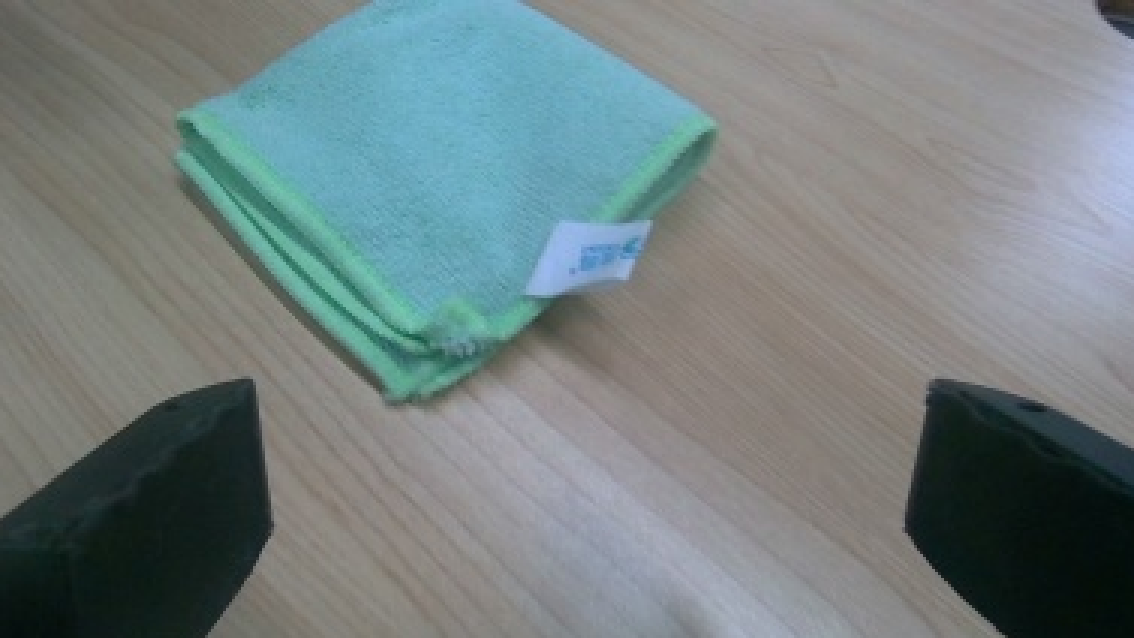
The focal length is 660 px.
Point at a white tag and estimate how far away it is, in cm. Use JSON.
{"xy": [594, 248], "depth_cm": 17.6}
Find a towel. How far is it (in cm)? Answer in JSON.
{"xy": [446, 127], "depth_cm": 20.0}
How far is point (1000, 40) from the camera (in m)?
0.26
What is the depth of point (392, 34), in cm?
21.5
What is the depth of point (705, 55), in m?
0.25
